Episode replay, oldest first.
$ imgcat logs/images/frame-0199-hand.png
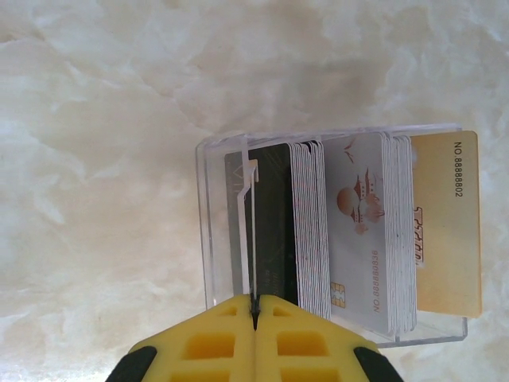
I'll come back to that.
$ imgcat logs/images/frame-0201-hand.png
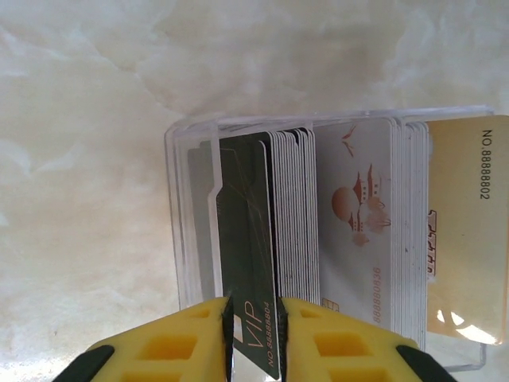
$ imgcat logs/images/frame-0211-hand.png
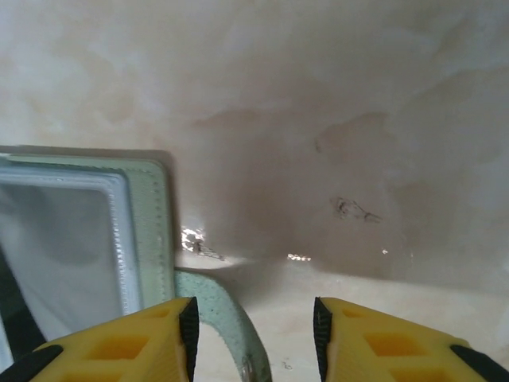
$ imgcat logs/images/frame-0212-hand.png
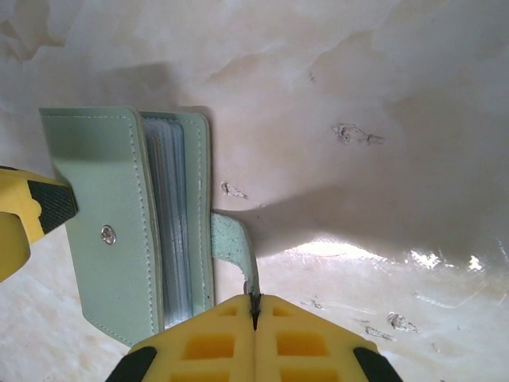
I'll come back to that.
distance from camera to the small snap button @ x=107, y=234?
Approximately 5.1 inches
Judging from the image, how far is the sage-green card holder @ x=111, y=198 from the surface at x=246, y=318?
Approximately 3.1 inches
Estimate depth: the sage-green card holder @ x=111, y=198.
Approximately 4.8 inches
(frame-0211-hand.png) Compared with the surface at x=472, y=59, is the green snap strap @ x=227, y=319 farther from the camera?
Yes
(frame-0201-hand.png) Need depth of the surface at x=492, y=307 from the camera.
Approximately 4.6 inches
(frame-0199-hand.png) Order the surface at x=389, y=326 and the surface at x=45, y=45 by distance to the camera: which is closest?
The surface at x=389, y=326
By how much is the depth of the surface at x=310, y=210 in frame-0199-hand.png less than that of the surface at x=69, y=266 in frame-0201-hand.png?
0.9 inches
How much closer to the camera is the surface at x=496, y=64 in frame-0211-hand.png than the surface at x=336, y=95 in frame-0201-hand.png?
3.3 inches
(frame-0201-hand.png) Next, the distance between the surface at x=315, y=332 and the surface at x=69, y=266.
Approximately 4.9 inches
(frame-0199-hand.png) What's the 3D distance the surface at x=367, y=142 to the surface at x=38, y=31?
Approximately 6.7 inches
